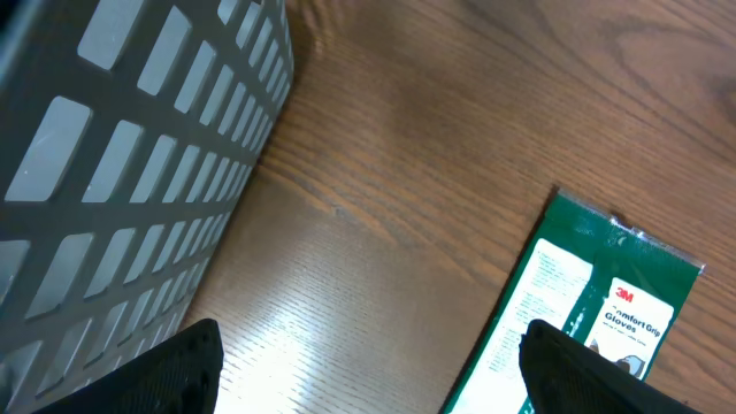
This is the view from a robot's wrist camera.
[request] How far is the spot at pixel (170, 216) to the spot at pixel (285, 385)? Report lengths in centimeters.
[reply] Approximately 21.8 centimeters.
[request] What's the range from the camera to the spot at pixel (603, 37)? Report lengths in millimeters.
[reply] Depth: 329 millimeters.
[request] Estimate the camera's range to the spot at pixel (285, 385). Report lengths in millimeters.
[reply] Its depth is about 320 millimeters.
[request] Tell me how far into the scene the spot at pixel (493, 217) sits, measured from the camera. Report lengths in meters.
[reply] Approximately 0.325 meters.
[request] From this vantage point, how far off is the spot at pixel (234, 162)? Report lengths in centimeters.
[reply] Roughly 22.2 centimeters.
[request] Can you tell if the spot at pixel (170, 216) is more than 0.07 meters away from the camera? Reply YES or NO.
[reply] YES
